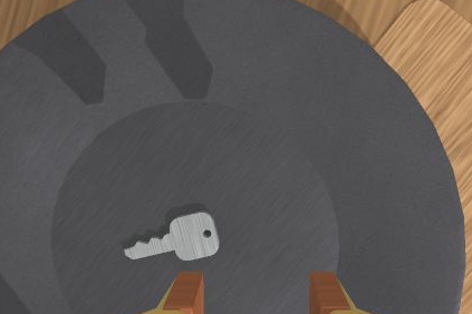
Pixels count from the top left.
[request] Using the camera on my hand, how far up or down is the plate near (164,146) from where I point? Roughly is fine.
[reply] To bring the jaws onto the plate near (164,146) vertically in the wrist view, the gripper should travel 0.05 metres up.
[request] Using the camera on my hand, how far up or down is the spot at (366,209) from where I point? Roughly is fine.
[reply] To bring the jaws onto the spot at (366,209) vertically in the wrist view, the gripper should travel 0.02 metres up.
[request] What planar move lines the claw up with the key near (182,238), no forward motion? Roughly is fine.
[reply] For a straight-on approach to the key near (182,238), shift the end effector 0.04 metres left and 0.00 metres up.
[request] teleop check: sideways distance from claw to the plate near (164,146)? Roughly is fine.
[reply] Compared with the fingertips, the plate near (164,146) sits off to the side by 0.05 metres left.
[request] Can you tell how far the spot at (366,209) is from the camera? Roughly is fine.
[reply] Looking through the camera, the spot at (366,209) is about 0.21 metres away.
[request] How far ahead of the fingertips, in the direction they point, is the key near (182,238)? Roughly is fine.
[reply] In the gripper's forward direction, the gap from the tips to the key near (182,238) measures 0.06 metres.
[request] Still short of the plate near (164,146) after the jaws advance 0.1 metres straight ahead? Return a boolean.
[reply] False
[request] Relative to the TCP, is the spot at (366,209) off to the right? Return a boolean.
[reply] True
